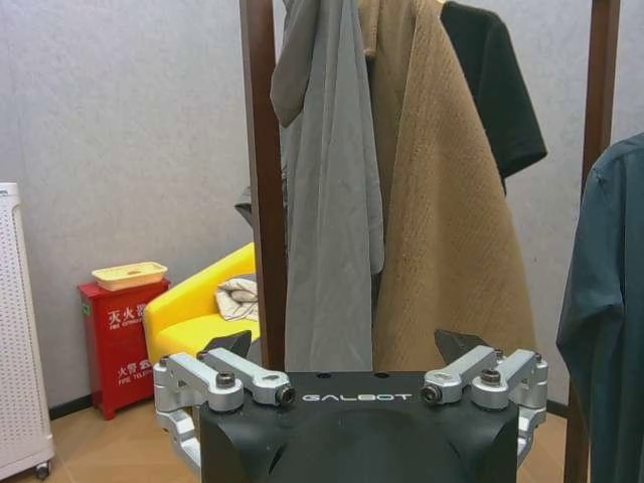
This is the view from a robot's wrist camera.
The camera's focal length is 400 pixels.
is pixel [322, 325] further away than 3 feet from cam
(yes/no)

No.

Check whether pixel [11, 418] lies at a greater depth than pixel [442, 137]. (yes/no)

Yes.

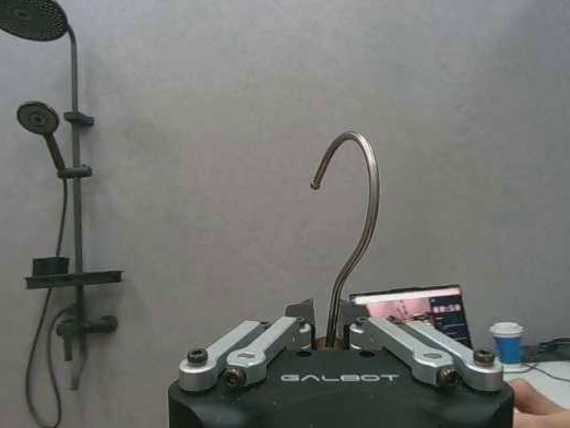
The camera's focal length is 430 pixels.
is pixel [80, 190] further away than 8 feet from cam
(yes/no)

No.

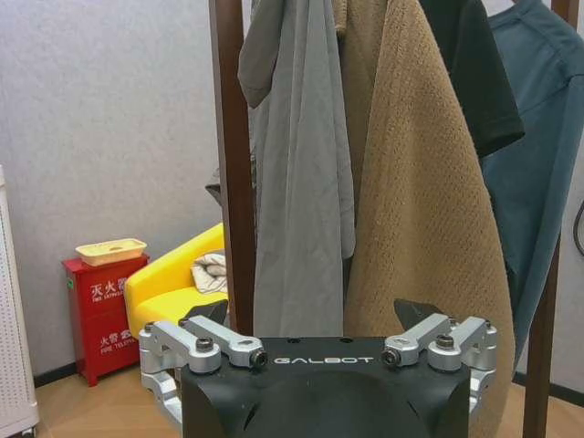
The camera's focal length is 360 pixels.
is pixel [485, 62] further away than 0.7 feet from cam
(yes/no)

Yes.

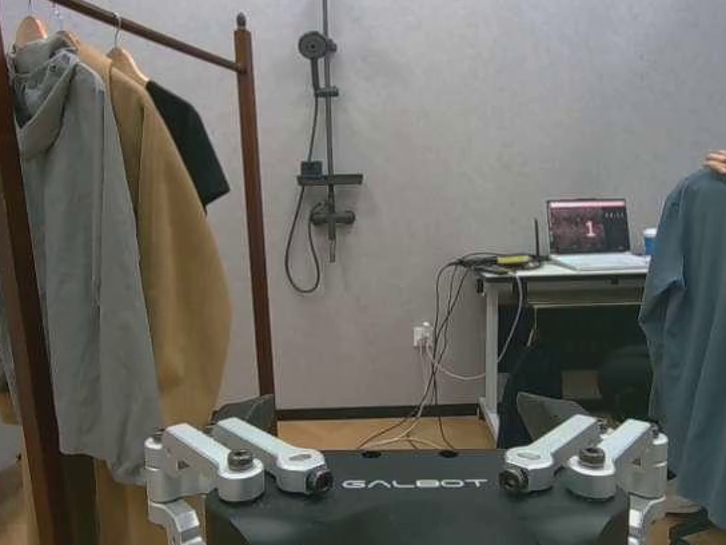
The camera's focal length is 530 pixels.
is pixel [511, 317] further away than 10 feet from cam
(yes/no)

No.

